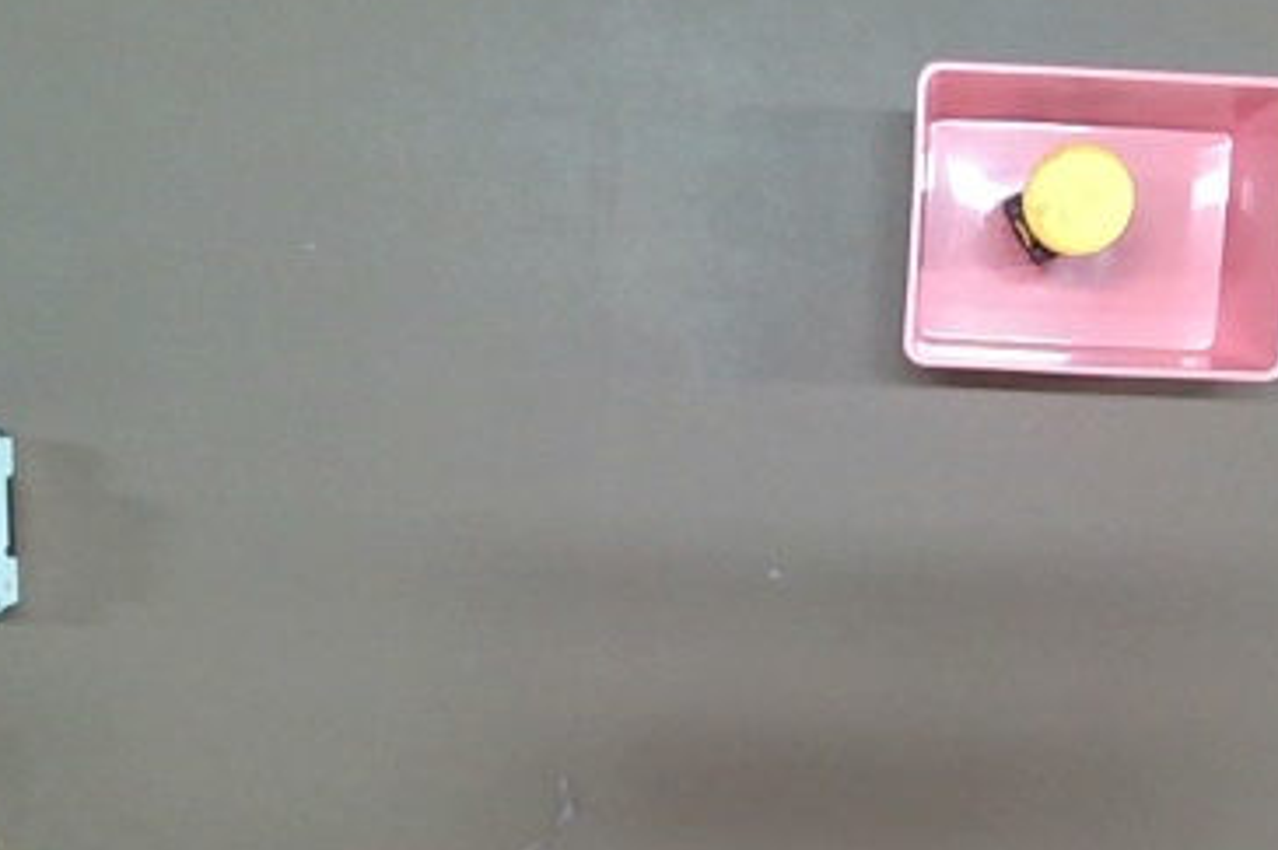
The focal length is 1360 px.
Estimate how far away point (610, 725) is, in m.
0.601
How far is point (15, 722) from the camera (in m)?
0.599
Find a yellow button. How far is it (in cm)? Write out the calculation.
Pixel: (1080, 197)
Endpoints: (1024, 199), (1132, 199)
Size in pixels = 1132 − 1024 = 108 px
True size ≈ 3.8 cm
Depth = focal length × true size ÷ size in pixels = 1360 × 3.8 ÷ 108 = 47.9 cm
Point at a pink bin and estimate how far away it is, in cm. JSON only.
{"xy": [1188, 302], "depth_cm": 57.0}
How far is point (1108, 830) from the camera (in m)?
0.612
